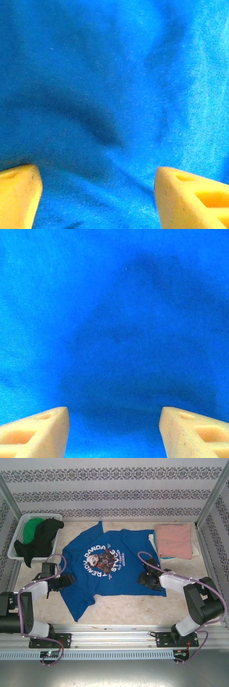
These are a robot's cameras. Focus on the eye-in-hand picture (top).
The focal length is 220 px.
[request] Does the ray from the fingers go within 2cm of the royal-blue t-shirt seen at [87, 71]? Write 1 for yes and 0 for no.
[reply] 0
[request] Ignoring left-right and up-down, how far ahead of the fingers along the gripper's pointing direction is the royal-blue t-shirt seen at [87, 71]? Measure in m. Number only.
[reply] 0.020
